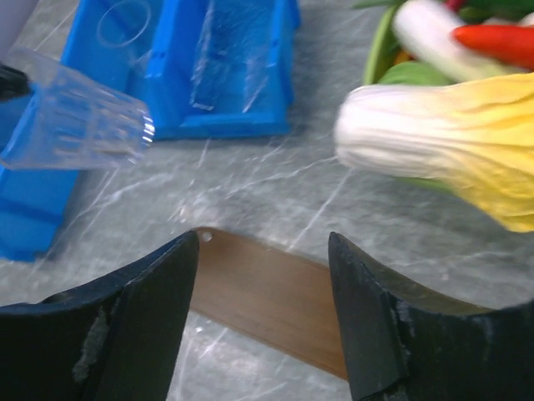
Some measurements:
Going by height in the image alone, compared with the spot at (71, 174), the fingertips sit lower.
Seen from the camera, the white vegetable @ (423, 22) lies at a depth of 0.35 m.
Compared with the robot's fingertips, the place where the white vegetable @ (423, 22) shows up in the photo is higher.
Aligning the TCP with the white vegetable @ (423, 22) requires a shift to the right.
